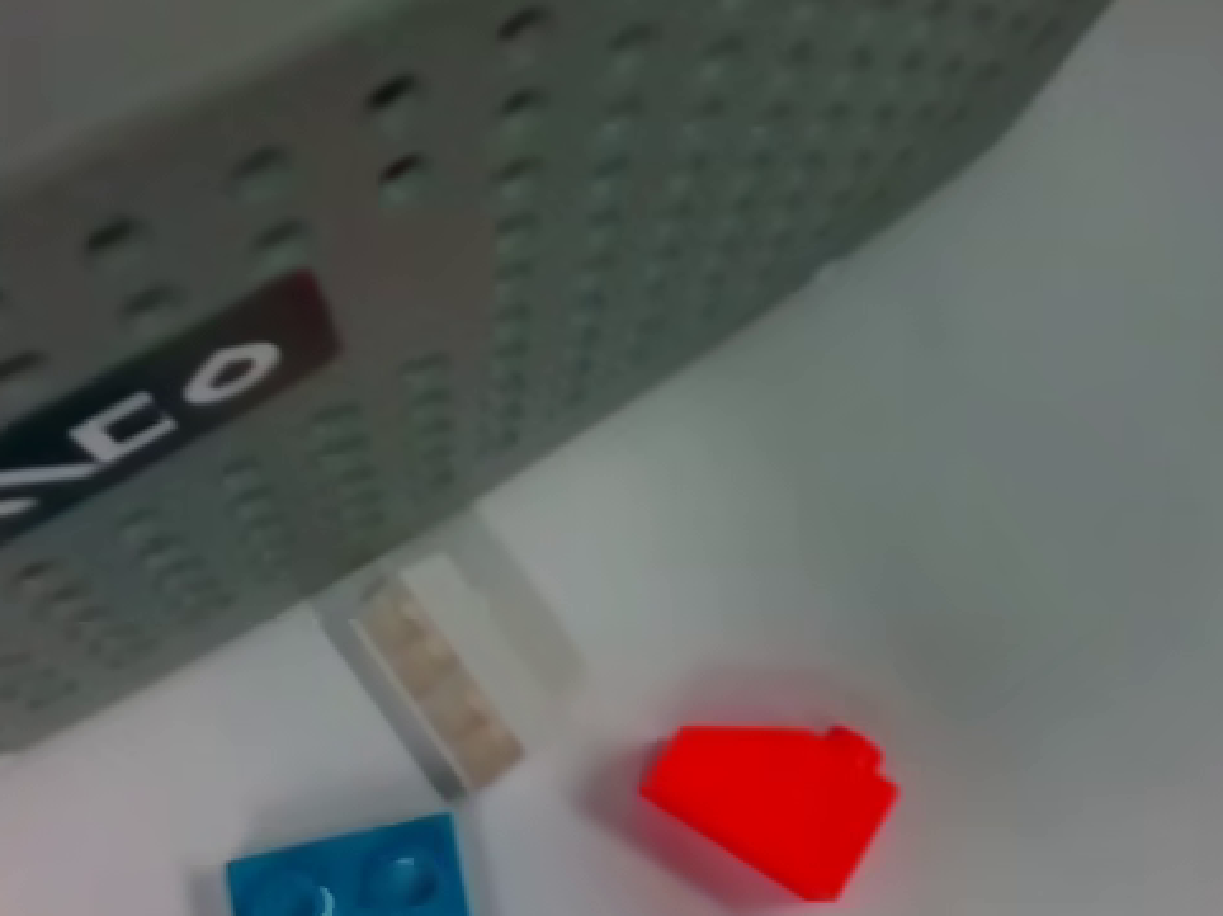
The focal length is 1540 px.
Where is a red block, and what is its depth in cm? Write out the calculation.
Position in the image: (795, 800)
Edge pixels: (690, 726), (870, 841)
Size in pixels = sqrt((870 - 690)**2 + (841 - 726)**2) = 214 px
Physical size ~ 2.9 cm
Distance from the camera = focal length * physical size / size in pixels = 1540 * 2.9 / 214 = 20.9 cm
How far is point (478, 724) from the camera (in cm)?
21.2
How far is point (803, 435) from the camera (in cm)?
23.8
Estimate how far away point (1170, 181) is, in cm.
25.2
